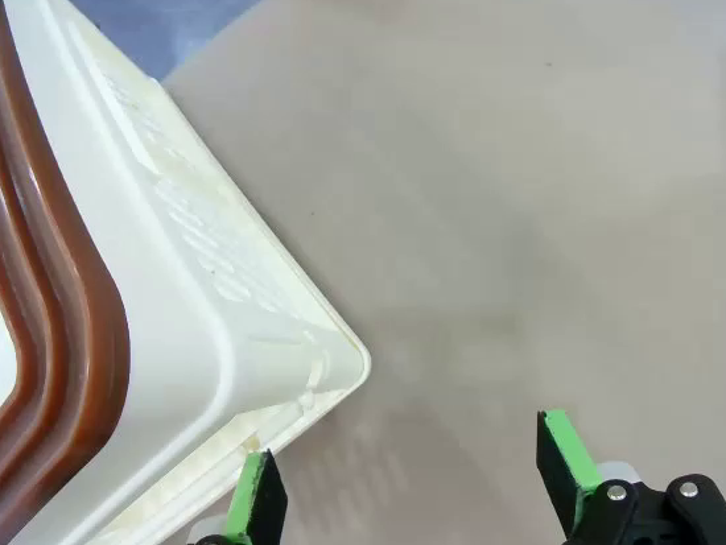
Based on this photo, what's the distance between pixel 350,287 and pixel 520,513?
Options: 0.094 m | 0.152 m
0.152 m
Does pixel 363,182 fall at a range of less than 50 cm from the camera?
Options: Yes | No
Yes
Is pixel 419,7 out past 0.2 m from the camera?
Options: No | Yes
Yes
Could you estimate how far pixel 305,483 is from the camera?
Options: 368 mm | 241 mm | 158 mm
241 mm
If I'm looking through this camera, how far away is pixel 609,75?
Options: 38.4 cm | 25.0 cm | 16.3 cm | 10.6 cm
25.0 cm
